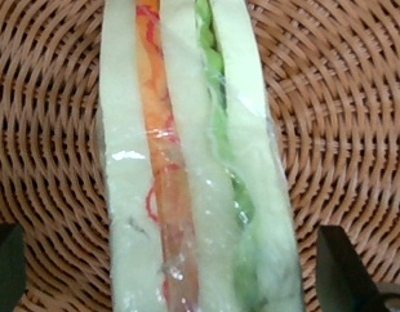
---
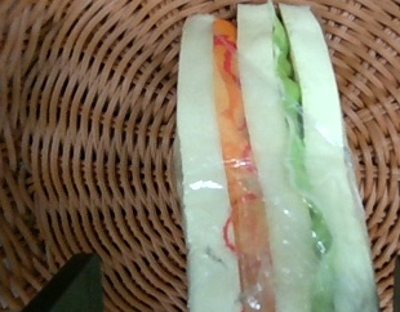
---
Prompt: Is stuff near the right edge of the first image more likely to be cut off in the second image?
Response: yes

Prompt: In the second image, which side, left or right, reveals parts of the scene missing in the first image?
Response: left

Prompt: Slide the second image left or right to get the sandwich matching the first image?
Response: left

